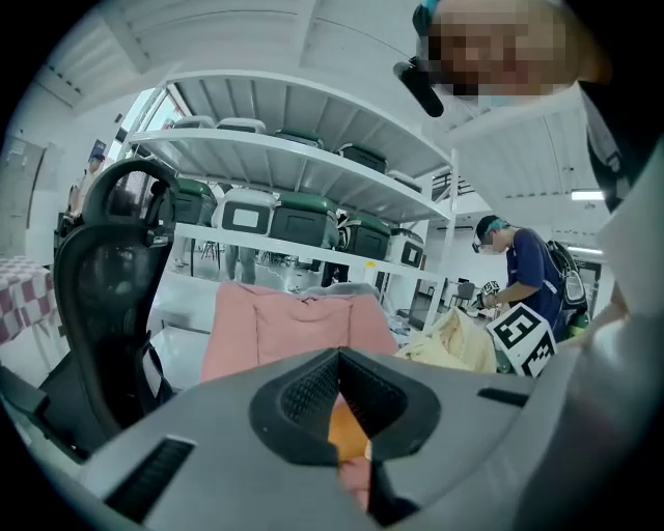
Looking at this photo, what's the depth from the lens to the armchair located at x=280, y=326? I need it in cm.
Roughly 47.4 centimeters from the viewpoint.
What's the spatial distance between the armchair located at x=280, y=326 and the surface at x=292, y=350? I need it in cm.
roughly 9.1 centimeters
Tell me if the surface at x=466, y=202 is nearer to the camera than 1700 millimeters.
Nope
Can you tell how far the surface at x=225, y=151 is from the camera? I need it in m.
Somewhere near 0.593 meters.
